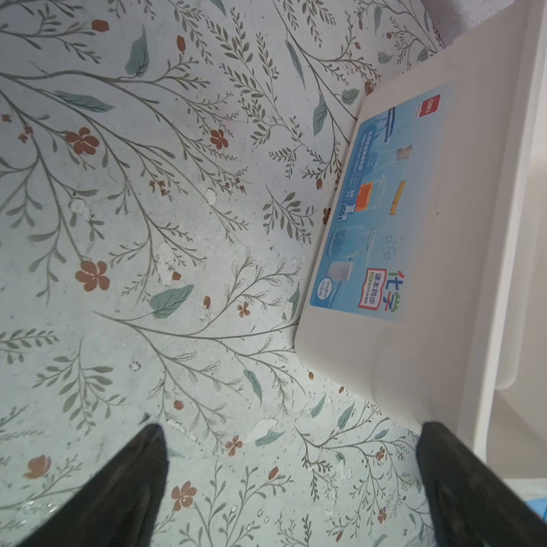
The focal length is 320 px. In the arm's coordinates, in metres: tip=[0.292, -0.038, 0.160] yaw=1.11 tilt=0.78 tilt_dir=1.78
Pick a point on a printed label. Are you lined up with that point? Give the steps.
Printed label: at (386, 187)
Where the gripper would land if lowered vertically: (151, 336)
Error right in the picture ≈ 0.162 m
Error up in the picture ≈ 0.104 m
Picture right, in the arm's axes = (cos(yaw), sin(yaw)) = (cos(1.11), sin(1.11)) = (0.445, 0.896)
Picture up, in the arm's axes = (-sin(yaw), cos(yaw)) = (-0.896, 0.445)
Move = error right × picture right + error up × picture up = 0.162 × (0.445, 0.896) + 0.104 × (-0.896, 0.445) = (-0.021, 0.191) m
Target = tip + move = (0.292, -0.038) + (-0.021, 0.191) = (0.271, 0.153) m
Distance to move = √((-0.021)² + 0.191²) = 0.192 m
Lined up (within 0.02 m)? 0.192 ≥ 0.02, so no
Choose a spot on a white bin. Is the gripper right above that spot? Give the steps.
White bin: at (446, 312)
Where the gripper would land if lowered vertically: (151, 336)
Error right in the picture ≈ 0.123 m
Error up in the picture ≈ 0.021 m
Picture right, in the arm's axes = (cos(yaw), sin(yaw)) = (cos(1.11), sin(1.11)) = (0.445, 0.896)
Picture up, in the arm's axes = (-sin(yaw), cos(yaw)) = (-0.896, 0.445)
Move = error right × picture right + error up × picture up = 0.123 × (0.445, 0.896) + 0.021 × (-0.896, 0.445) = (0.036, 0.120) m
Target = tip + move = (0.292, -0.038) + (0.036, 0.120) = (0.328, 0.082) m
Distance to move = √(0.036² + 0.120²) = 0.125 m
Lined up (within 0.02 m)? 0.125 ≥ 0.02, so no
